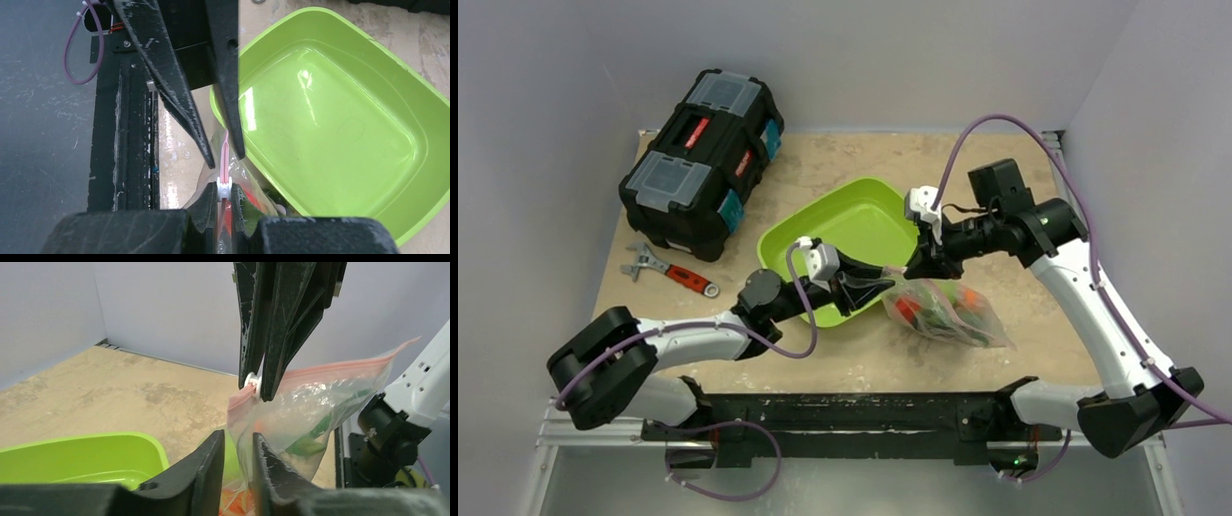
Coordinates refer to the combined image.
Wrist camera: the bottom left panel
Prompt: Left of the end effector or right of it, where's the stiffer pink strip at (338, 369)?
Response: Right.

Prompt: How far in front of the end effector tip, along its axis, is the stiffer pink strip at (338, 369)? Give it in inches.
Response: Roughly 2.1 in.

